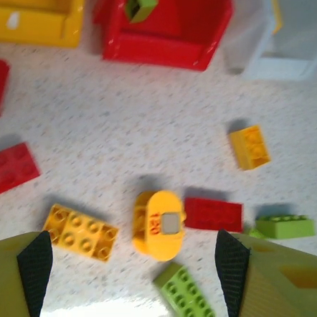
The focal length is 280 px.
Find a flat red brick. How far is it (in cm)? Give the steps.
Pixel: (214, 214)
Edge pixels: (212, 229), (214, 199)
Span in pixels = √((214 − 212)² + (229 − 199)²) = 30 px
Actual span ≈ 3.1 cm
Distance = focal length × actual span / span in pixels = 280 × 3.1 / 30 = 28.9 cm
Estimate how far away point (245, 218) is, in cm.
33.3
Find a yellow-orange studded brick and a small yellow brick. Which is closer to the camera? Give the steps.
Yellow-orange studded brick: at (80, 232), depth ≈ 23.7 cm
Small yellow brick: at (250, 147), depth ≈ 32.8 cm
Comparison: 23.7 < 32.8
Closer to the camera: yellow-orange studded brick
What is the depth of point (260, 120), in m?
0.369
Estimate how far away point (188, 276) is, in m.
0.267
